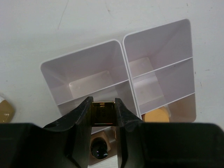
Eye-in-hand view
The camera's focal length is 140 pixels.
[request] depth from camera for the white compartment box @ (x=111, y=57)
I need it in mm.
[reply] 198 millimeters
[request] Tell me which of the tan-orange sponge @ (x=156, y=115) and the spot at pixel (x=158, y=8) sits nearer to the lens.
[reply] The tan-orange sponge @ (x=156, y=115)
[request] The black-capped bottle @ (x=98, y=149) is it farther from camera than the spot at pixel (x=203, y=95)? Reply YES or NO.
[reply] NO
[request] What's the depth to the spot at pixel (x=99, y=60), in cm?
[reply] 20.2 centimeters
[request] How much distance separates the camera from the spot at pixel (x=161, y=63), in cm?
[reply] 25.9 centimeters
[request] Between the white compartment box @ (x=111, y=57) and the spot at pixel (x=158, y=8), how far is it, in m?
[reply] 0.219 meters
